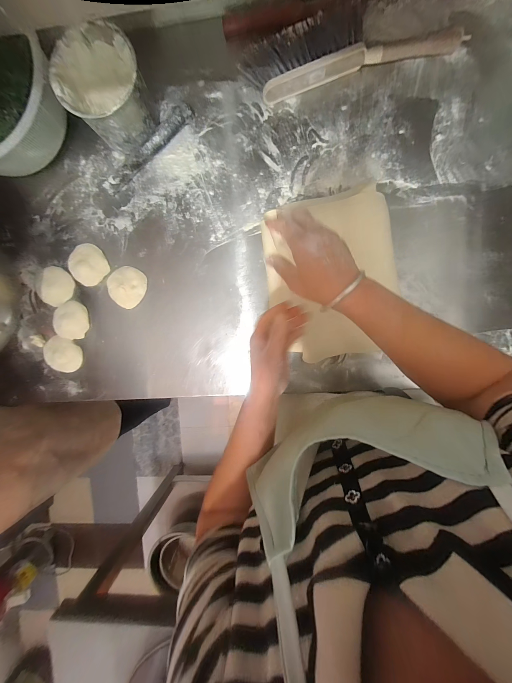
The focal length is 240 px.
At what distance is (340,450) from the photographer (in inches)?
9.85

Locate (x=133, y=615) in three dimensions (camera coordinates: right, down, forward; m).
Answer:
(-0.410, 0.917, 0.794)

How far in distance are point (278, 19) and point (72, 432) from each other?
1023 mm

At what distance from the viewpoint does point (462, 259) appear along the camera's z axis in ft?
1.574

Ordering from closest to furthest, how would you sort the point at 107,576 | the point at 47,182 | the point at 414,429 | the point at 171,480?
the point at 414,429 < the point at 47,182 < the point at 107,576 < the point at 171,480

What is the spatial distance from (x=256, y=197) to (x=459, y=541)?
573 millimetres

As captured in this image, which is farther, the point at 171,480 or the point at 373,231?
the point at 171,480

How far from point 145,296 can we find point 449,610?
593 millimetres

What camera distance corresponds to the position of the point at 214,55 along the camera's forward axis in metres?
0.498

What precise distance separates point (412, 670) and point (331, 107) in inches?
29.30

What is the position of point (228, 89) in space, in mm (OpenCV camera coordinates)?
(-57, -527, 495)

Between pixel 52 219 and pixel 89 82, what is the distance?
0.900 ft

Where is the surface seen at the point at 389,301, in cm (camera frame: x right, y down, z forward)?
(13.9, -4.1, 24.6)

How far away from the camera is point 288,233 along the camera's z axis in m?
0.268

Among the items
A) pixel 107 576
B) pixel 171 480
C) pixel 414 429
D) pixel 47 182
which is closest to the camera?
pixel 414 429

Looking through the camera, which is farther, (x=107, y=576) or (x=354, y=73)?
(x=107, y=576)

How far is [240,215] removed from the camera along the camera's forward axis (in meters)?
0.511

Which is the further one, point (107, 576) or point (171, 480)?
point (171, 480)

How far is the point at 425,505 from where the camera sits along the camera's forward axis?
0.564 feet

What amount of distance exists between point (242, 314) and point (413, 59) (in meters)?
0.601

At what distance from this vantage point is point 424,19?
1.494 feet

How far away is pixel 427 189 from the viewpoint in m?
0.479

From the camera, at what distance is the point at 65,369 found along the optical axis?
1.815 ft
